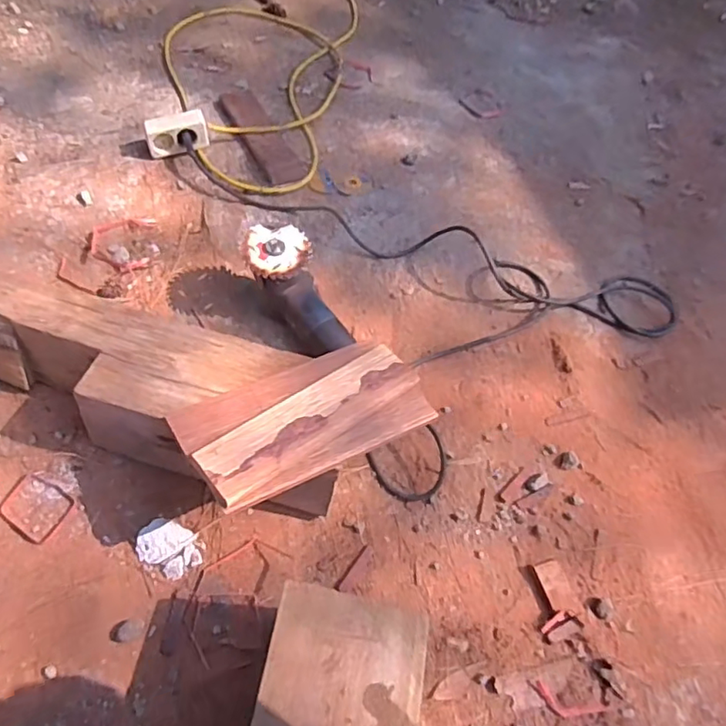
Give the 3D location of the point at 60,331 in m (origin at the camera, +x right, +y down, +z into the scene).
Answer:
(-0.360, -0.036, 0.667)

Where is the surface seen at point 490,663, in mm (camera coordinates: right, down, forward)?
(140, 342, 681)

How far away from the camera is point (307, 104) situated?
121.4 cm

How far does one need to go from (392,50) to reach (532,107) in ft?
1.146

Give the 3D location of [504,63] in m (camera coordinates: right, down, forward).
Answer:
(0.314, -0.688, 1.454)

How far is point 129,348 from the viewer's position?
2.208 feet

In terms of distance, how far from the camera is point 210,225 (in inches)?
38.85

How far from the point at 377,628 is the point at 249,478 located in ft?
0.597

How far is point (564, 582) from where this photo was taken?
2.474 ft

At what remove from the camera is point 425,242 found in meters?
1.013

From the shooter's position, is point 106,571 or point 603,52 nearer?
point 106,571

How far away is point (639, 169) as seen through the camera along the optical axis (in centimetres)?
129.1

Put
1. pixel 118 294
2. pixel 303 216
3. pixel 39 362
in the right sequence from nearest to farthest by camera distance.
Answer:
pixel 39 362 < pixel 118 294 < pixel 303 216

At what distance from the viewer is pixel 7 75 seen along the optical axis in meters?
1.167

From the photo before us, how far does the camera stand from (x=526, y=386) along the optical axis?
899 millimetres

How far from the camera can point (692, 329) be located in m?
1.022

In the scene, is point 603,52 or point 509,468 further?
point 603,52

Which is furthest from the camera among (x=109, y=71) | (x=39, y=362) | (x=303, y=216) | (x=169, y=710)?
(x=109, y=71)

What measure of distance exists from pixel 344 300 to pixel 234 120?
1.621ft

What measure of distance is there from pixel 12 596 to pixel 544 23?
1.737 m

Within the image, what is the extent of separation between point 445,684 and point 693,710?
287 millimetres

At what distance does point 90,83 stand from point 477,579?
3.902 ft
